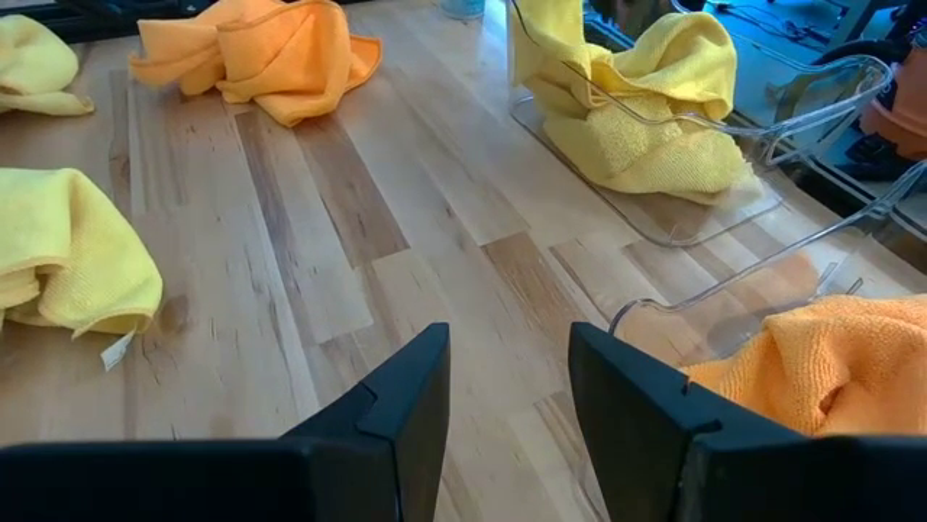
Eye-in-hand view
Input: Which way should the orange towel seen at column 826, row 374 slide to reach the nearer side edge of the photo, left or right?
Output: right
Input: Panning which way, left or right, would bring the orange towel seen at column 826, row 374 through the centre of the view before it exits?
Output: right
